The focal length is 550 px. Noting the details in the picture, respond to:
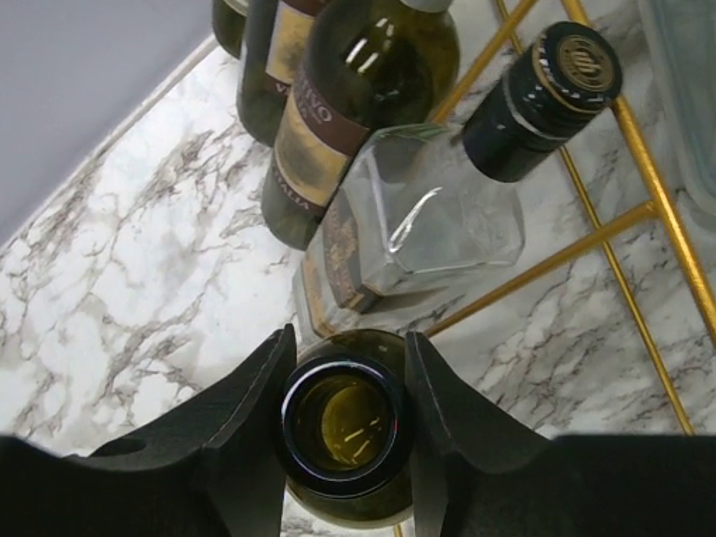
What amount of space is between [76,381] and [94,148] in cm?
23.4

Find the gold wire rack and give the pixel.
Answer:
[656,204]

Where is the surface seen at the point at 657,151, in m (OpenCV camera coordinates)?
(0.191, -0.075, 0.343)

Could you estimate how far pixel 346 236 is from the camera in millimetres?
264

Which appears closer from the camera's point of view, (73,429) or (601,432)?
(601,432)

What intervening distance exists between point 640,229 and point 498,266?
6.38 inches

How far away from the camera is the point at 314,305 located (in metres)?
0.34

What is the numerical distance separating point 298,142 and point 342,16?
0.239 feet

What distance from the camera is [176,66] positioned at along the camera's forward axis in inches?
21.12

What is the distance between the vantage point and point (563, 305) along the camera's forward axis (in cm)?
35.5

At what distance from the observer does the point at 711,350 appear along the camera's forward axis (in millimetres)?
316

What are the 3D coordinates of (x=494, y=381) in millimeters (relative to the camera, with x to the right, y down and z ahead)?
(92, 76, 367)

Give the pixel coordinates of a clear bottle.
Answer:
(417, 225)

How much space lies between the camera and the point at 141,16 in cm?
48.4

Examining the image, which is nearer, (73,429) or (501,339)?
(501,339)

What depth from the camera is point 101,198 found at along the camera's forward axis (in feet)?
1.82

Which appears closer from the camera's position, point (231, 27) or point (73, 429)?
point (231, 27)

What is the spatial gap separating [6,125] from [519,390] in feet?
1.63

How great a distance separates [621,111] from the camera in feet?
0.53
